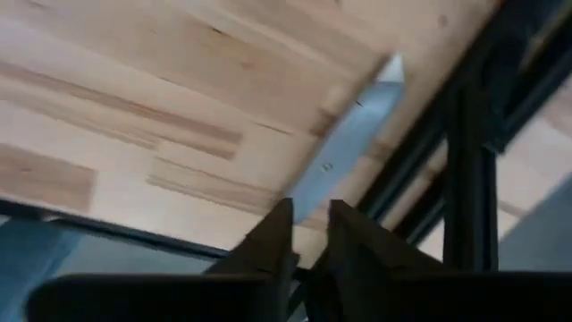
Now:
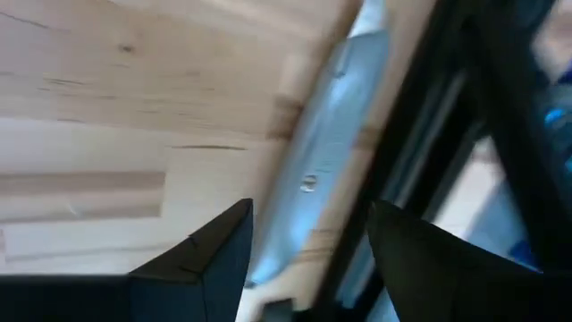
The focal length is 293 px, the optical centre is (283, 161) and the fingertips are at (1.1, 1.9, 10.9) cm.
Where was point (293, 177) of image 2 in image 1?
[317, 161]
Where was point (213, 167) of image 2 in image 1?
[270, 141]
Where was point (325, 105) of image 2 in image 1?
[346, 121]
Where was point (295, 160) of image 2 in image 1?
[321, 150]
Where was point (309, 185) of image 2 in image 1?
[325, 169]
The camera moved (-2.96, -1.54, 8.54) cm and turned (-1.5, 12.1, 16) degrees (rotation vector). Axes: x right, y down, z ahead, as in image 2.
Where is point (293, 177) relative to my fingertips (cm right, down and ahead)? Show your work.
In image 1: (317, 161)
Lens distortion: small
Corrected for the turn = (317, 161) rotated by (1.5, -12.1, -16) degrees = (253, 153)
Parallax in x = 253 - 293 = -40 px
Pixels from centre = 253 - 283 = -30 px
Depth = (focal length * move right - pixels from centre * move ahead) / parallax = (293 * (-2.96) - (-30) * 8.54) / (-40) = (-867.28 - (-256.2)) / (-40) = -611.08 / (-40) = 15.3 cm
Right of the camera = (x - centre x) * depth / focal length = (293 - 283) * 15.3 / 293 = 0.5 cm
Down from the camera = (y - centre y) * depth / focal length = (177 - 161) * 15.3 / 293 = 0.8 cm
Offset = (right, down, depth) - fingertips = (0.5, 0.8, 15.3) - (1.1, 1.9, 10.9) = (-0.6, -1.1, 4.4) cm
Would the fingertips close on that exact spot? no
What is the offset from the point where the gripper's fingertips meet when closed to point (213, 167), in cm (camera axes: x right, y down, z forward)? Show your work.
In image 1: (270, 141)
Lens distortion: small
Corrected for the turn = (270, 141) rotated by (1.5, -12.1, -16) degrees = (201, 146)
Parallax in y = 146 - 167 = -21 px
Pixels from centre = 146 - 161 = -15 px
Depth = (focal length * move down - pixels from centre * move ahead) / parallax = (293 * (-1.54) - (-15) * 8.54) / (-21) = (-451.22 - (-128.1)) / (-21) = -323.12 / (-21) = 15.4 cm
Right of the camera = (x - centre x) * depth / focal length = (213 - 283) * 15.4 / 293 = -3.7 cm
Down from the camera = (y - centre y) * depth / focal length = (167 - 161) * 15.4 / 293 = 0.3 cm
Offset = (right, down, depth) - fingertips = (-3.7, 0.3, 15.4) - (1.1, 1.9, 10.9) = (-4.8, -1.6, 4.5) cm
Would the fingertips close on that exact spot? no
